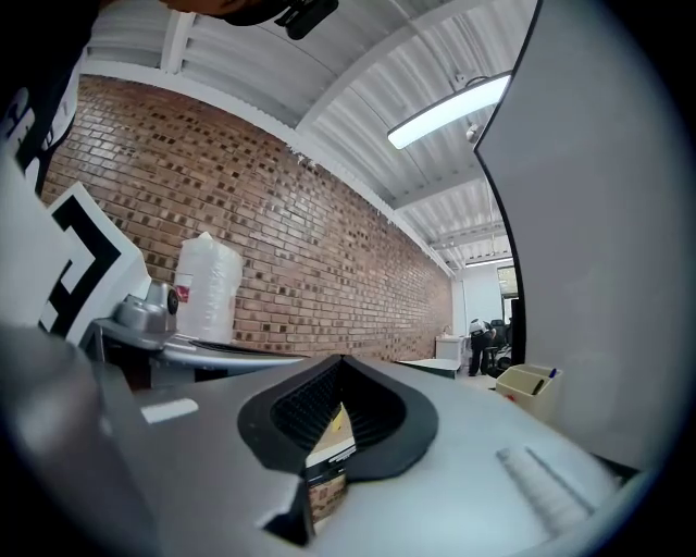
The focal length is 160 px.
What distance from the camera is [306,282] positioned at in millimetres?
1146

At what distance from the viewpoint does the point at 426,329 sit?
2.54m

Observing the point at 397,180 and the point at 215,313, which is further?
the point at 397,180

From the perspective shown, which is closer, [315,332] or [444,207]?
[315,332]

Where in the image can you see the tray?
(527, 384)

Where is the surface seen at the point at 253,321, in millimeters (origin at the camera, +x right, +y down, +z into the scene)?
(-541, 268, 861)

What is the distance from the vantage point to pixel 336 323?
4.194ft

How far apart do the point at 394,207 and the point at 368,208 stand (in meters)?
0.78

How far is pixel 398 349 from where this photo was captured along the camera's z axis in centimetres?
185.0

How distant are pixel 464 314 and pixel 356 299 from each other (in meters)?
3.66

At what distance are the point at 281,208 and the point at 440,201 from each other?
2442mm

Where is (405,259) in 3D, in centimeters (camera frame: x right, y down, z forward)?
(85.1, -23.4, 231.4)

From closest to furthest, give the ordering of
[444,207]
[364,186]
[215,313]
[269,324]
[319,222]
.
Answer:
[215,313] < [269,324] < [319,222] < [364,186] < [444,207]

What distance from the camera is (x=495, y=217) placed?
230.2 cm

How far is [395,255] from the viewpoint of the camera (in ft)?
6.96

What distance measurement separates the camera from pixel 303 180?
124.3cm

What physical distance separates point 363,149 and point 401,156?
0.47 m

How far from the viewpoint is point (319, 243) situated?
127.7 cm
